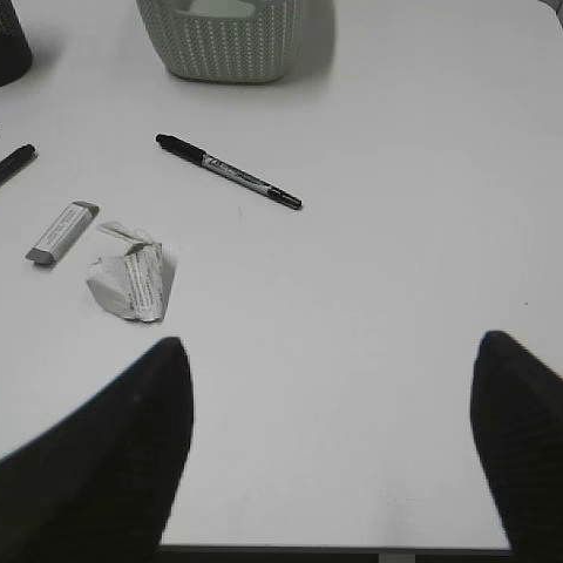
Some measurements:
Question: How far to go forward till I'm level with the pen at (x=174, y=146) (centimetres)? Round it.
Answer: 37 cm.

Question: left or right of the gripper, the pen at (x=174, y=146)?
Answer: Left.

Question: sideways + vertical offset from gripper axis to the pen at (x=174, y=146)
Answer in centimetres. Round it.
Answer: 13 cm to the left, then 4 cm down.

